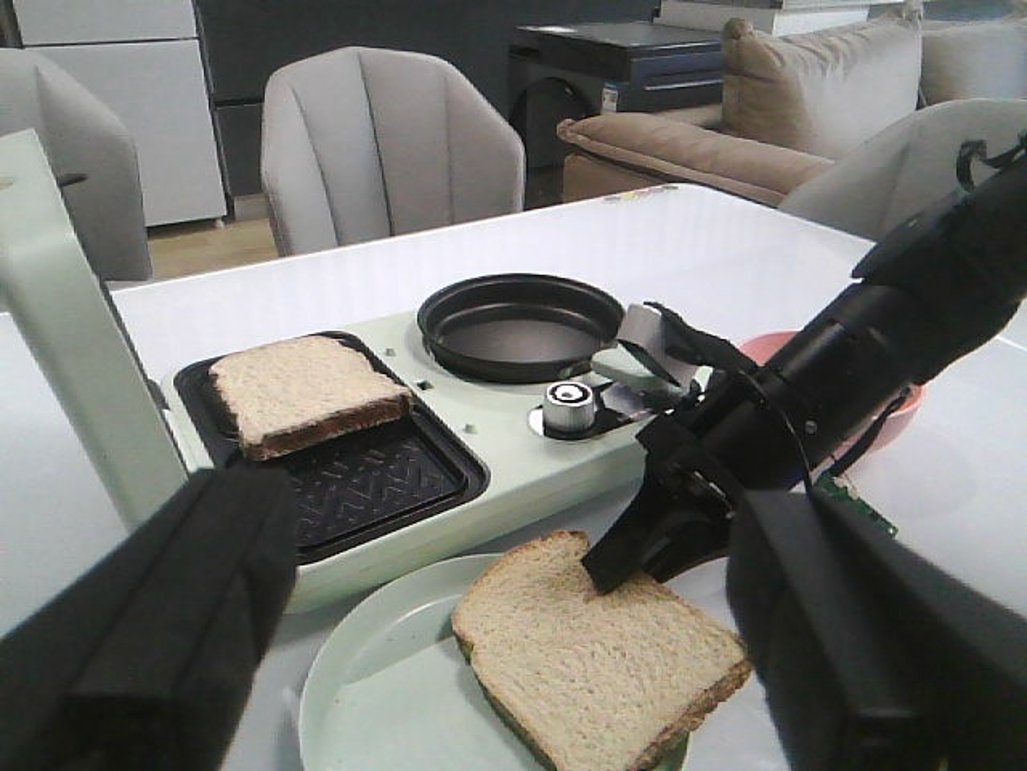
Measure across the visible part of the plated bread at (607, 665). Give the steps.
True span ≈ 13.3 cm
Edges: (503, 556), (680, 741)
Apparent span = sqrt((680 - 503)^2 + (741 - 556)^2) = 256 px
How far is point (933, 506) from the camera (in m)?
0.53
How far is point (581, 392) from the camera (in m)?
0.50
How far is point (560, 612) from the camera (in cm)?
40.7
